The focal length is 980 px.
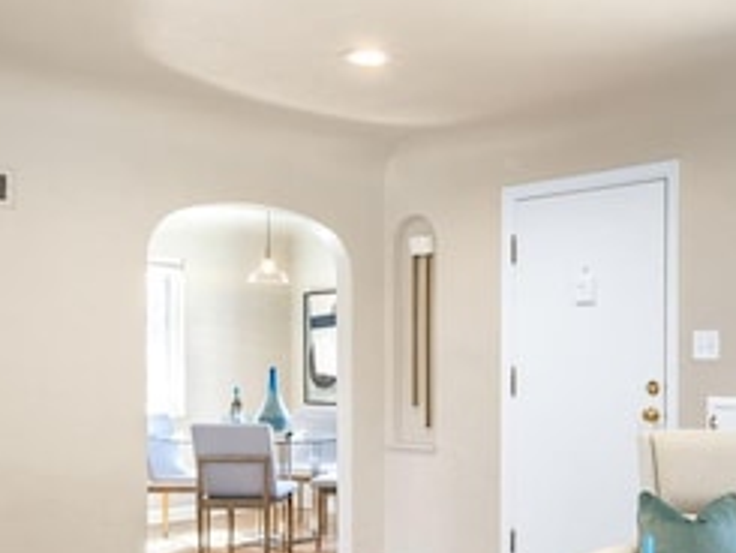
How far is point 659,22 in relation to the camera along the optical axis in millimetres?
3278

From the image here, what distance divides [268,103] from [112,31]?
3.18 feet

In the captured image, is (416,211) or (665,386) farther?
(416,211)

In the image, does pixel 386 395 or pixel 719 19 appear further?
pixel 386 395

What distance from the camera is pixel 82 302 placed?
4.42 m

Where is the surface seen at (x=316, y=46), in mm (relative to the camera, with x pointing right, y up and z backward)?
(-156, 817, -3726)

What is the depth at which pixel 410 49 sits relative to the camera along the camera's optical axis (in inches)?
146

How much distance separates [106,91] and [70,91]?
13 centimetres

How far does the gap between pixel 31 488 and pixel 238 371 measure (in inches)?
156

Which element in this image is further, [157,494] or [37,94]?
[157,494]

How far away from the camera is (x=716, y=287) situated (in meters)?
3.83

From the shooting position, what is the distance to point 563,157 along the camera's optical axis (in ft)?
14.9

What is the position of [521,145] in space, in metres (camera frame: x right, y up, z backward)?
(0.76, 0.63, -4.76)

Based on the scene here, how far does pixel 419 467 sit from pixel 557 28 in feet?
8.59

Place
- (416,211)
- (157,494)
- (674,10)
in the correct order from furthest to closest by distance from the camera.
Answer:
1. (157,494)
2. (416,211)
3. (674,10)

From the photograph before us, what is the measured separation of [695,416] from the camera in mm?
3863

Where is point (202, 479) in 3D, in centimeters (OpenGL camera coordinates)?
(-98, -125, -621)

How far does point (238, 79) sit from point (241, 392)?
4.39 meters

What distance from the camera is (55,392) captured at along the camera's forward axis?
14.2 ft

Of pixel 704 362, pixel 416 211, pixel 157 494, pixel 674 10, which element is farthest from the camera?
pixel 157 494

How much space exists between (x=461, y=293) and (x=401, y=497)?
1.17 meters

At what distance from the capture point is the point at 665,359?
13.2 feet

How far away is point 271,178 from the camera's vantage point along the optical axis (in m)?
5.06
